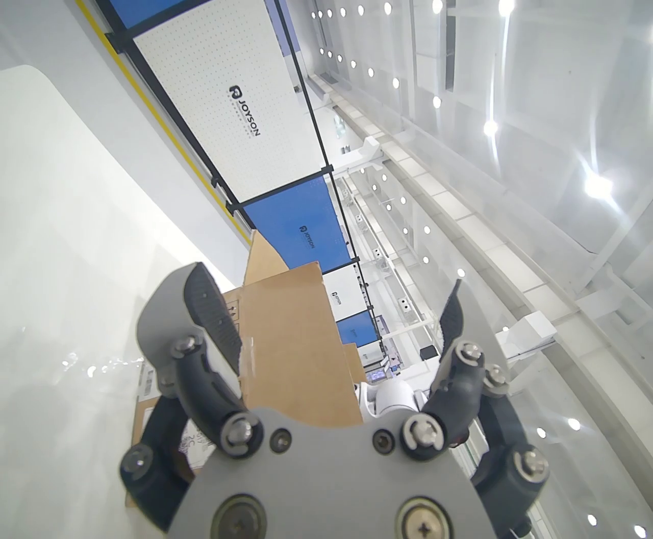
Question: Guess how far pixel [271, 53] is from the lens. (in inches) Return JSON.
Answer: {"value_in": 69.1}

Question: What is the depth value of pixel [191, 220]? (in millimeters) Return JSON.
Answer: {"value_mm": 1785}

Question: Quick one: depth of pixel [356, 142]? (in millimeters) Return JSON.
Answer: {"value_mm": 12324}

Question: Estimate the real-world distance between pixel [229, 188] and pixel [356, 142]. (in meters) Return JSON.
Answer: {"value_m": 11.604}

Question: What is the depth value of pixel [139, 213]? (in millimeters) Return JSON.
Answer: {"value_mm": 427}

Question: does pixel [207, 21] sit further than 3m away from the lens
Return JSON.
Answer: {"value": false}

